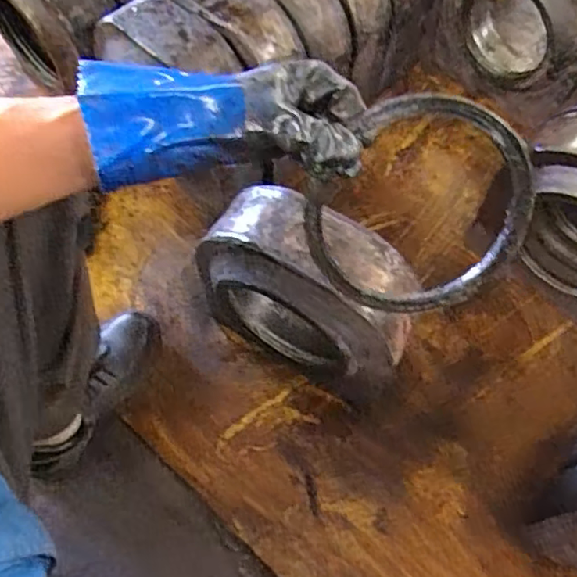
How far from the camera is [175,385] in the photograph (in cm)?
88.7

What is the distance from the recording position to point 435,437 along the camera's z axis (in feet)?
2.842

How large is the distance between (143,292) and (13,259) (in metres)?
0.457

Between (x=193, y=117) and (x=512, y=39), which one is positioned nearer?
(x=193, y=117)

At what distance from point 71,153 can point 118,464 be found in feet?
1.741

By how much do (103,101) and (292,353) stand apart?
48.0 cm

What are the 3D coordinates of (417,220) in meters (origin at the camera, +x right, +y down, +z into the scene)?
(0.229, -0.122, 1.047)

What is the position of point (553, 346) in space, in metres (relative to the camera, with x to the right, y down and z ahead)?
(0.420, 0.092, 0.929)

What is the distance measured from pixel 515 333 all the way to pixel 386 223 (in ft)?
0.936

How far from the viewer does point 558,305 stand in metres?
0.955

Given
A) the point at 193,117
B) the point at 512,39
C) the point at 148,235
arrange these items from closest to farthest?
the point at 193,117 < the point at 148,235 < the point at 512,39

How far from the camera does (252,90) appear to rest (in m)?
0.453

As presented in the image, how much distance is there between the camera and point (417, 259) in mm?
1016

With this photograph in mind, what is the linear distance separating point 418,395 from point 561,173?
0.374m

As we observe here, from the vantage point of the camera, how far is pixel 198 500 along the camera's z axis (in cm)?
82.2

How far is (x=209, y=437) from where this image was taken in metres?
0.859

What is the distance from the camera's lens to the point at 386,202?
1.064m

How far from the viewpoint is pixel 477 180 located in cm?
109.2

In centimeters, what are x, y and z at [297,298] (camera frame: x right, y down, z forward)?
(1.0, 1.1, 65.7)

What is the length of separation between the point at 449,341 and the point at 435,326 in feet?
0.103

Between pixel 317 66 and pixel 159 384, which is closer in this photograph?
pixel 317 66

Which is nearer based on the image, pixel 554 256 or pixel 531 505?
pixel 531 505

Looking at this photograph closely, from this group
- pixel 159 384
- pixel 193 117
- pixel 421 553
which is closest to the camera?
pixel 193 117
